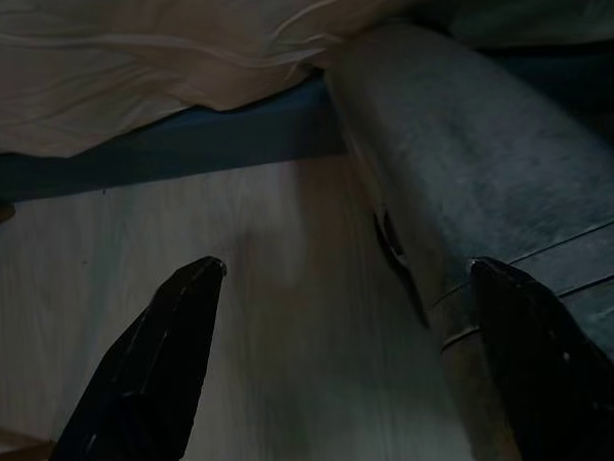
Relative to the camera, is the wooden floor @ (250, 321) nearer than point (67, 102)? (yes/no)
No
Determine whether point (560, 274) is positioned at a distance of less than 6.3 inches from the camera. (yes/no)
Yes
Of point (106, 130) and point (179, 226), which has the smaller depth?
Point (106, 130)
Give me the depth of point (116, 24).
8.9 inches
